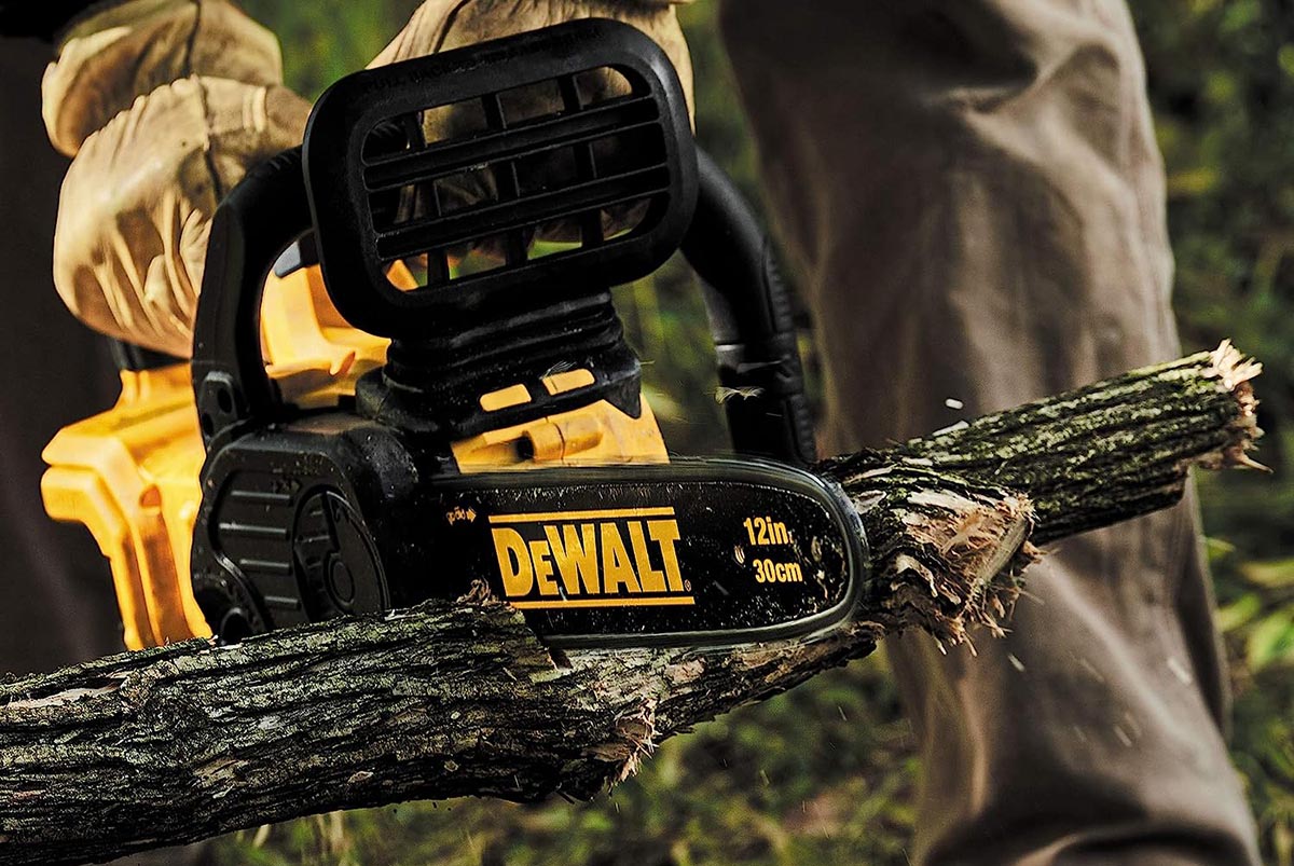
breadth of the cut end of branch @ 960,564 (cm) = 8
